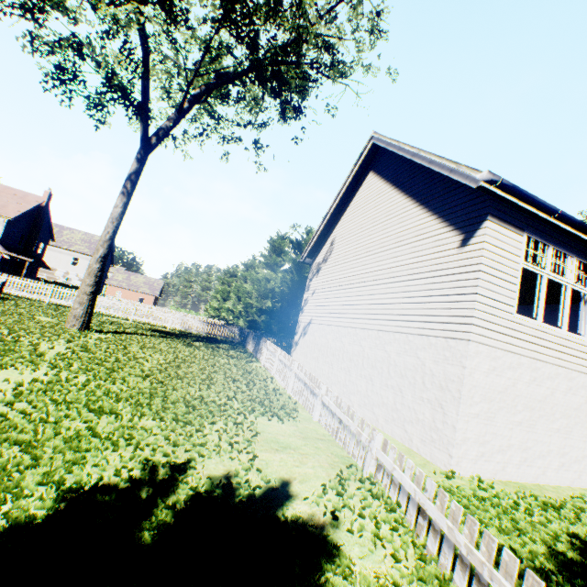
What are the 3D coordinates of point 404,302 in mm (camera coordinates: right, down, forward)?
(3115, 244, 8203)

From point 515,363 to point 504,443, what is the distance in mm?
1709

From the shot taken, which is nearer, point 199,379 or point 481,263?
point 481,263

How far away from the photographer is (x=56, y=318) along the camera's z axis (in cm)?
1366

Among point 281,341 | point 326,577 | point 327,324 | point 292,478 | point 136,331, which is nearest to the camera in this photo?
point 326,577

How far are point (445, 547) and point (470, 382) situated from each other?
363cm

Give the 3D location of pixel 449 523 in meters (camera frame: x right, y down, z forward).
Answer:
(1.64, 2.41, 3.08)

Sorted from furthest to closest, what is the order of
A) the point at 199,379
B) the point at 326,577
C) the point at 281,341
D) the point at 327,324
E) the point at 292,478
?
the point at 281,341, the point at 327,324, the point at 199,379, the point at 292,478, the point at 326,577

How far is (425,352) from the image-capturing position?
7.07 m

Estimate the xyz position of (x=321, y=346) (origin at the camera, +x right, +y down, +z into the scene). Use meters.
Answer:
(1.17, 2.21, 12.30)

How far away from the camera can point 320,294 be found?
45.3 ft

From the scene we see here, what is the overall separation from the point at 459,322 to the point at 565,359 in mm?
3141

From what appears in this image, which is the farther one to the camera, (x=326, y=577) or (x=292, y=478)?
(x=292, y=478)

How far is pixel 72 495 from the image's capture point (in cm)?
304

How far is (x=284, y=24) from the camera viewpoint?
43.1 ft

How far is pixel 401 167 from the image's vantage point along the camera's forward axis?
10.2m

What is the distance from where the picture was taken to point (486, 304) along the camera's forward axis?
6.28 m

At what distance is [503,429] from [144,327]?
18.9 metres

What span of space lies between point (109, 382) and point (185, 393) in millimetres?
1550

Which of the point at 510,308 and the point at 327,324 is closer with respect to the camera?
the point at 510,308

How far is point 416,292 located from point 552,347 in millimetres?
3235

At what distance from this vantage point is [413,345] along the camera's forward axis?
749cm

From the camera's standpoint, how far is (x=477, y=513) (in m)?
4.20
